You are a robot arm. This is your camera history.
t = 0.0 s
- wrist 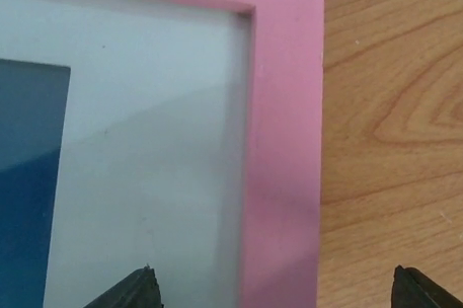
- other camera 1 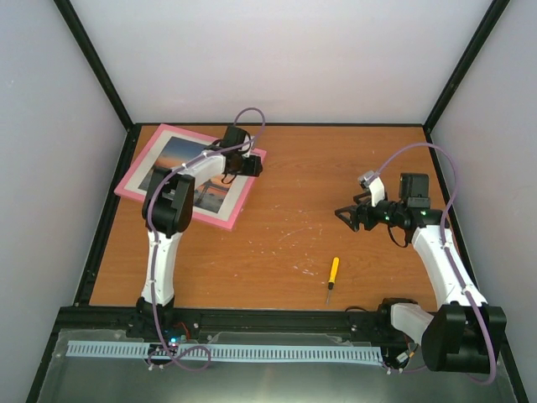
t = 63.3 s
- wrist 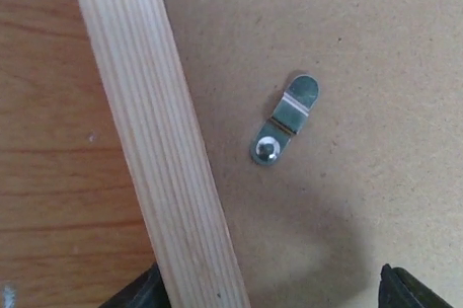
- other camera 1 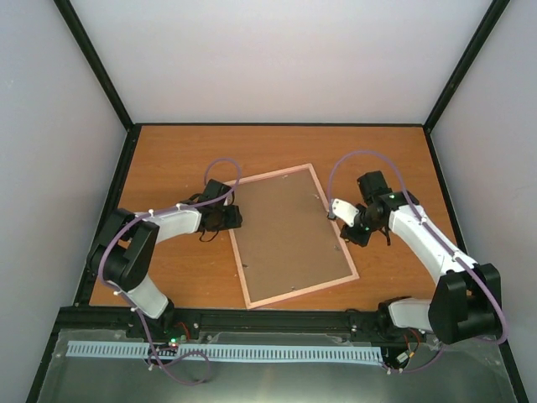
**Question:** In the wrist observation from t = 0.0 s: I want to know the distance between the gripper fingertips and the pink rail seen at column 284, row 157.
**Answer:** Around 3.5 centimeters.

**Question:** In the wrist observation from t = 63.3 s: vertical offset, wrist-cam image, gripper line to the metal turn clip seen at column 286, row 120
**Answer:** Up 3.6 centimeters.

